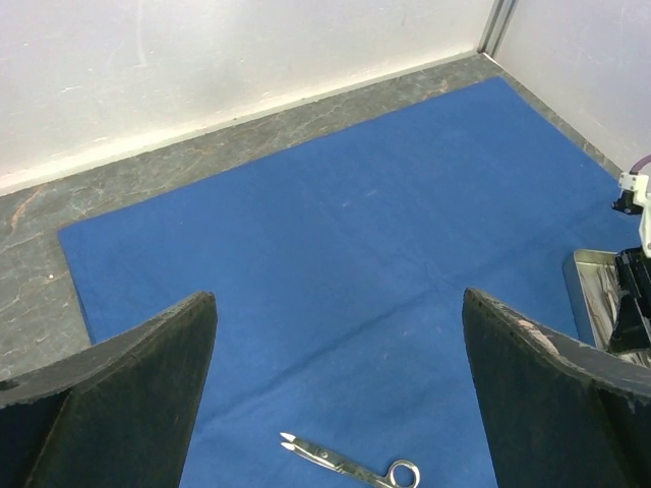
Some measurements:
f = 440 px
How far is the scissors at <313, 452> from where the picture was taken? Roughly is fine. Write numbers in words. seventeen inches
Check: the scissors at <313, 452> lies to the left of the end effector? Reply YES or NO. YES
